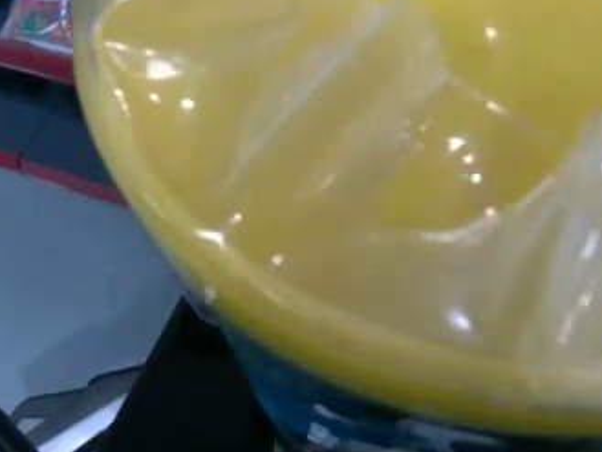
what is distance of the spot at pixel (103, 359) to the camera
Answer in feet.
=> 4.1 ft
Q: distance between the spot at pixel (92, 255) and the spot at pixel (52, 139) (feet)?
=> 0.9 ft
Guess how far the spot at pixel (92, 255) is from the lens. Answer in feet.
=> 4.3 ft
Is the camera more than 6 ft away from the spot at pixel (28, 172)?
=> nope
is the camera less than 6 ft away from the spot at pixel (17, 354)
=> yep
